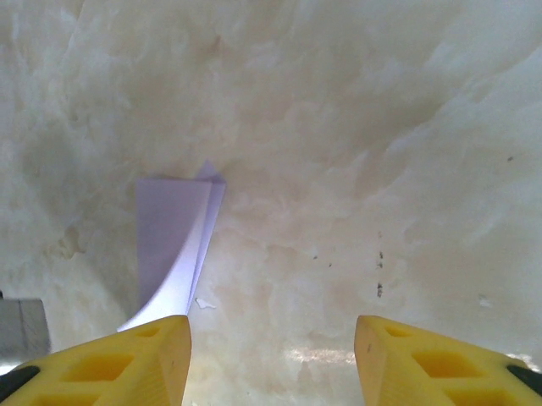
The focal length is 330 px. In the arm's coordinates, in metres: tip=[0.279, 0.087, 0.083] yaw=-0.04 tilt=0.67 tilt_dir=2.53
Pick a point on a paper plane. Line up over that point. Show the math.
Paper plane: pixel (169, 228)
Where the gripper would land: (360, 268)
Error right in the picture ≈ -0.127 m
Error up in the picture ≈ 0.008 m
Picture right, in the arm's axes = (cos(yaw), sin(yaw)) = (cos(-0.04), sin(-0.04)) = (0.999, -0.040)
Picture up, in the arm's axes = (-sin(yaw), cos(yaw)) = (0.040, 0.999)
Move = error right × picture right + error up × picture up = -0.127 × (0.999, -0.040) + 0.008 × (0.040, 0.999) = (-0.127, 0.013) m
Goal = tip + move = (0.279, 0.087) + (-0.127, 0.013) = (0.152, 0.100) m
Distance to move = √((-0.127)² + 0.013²) = 0.128 m
Already lined up (within 0.02 m)? 0.128 ≥ 0.02, so no
